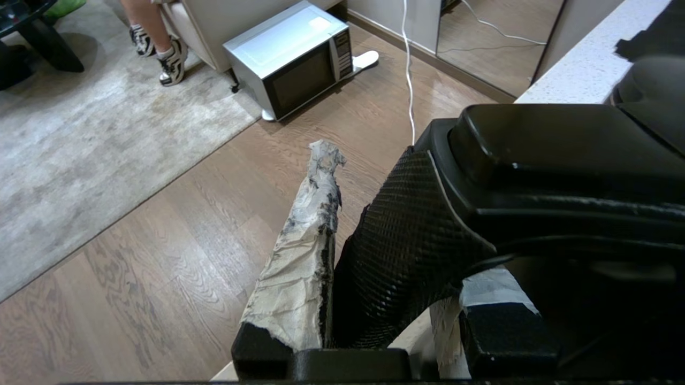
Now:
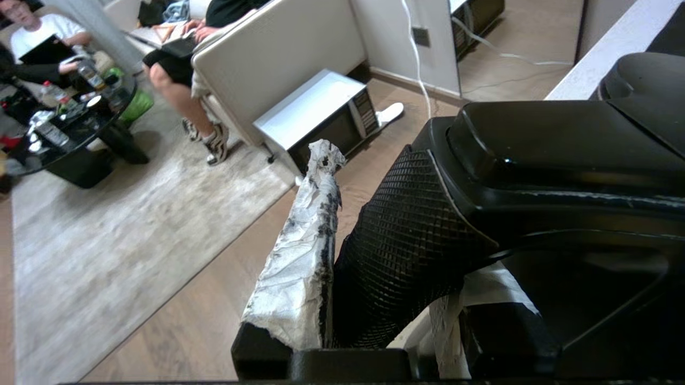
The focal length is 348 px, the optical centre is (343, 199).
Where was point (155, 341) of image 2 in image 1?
[101, 262]
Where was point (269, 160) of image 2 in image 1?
[233, 89]
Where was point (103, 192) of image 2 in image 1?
[21, 97]
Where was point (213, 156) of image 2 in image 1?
[167, 75]
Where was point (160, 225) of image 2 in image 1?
[102, 143]
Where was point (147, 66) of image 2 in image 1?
out of view
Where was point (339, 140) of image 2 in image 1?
[313, 79]
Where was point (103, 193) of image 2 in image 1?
[21, 99]
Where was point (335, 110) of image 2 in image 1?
[315, 46]
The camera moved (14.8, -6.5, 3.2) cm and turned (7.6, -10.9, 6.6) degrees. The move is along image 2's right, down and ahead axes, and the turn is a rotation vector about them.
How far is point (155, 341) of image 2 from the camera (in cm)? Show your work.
Match in image 1: (101, 262)
Lens distortion: small
Without the rotation = (101, 262) rotated by (-7.6, 10.9, -6.6) degrees = (192, 324)
Parallax in x = 192 - 155 = 37 px
Pixels from centre = 192 - 343 = -151 px
Depth = (focal length × move right - pixels from centre × move ahead) / parallax = (348 × 14.8 - (-151) × 3.2) / 37 = (5150.4 - (-483.2)) / 37 = 5633.6 / 37 = 152.3 cm
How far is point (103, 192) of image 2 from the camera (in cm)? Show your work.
Match in image 1: (21, 97)
Lens distortion: small
Without the rotation = (21, 97) rotated by (-7.6, 10.9, -6.6) degrees = (126, 184)
Parallax in x = 126 - 103 = 23 px
Pixels from centre = 126 - 343 = -217 px
Depth = (focal length × move right - pixels from centre × move ahead) / parallax = (348 × 14.8 - (-217) × 3.2) / 23 = (5150.4 - (-694.4)) / 23 = 5844.8 / 23 = 254.1 cm
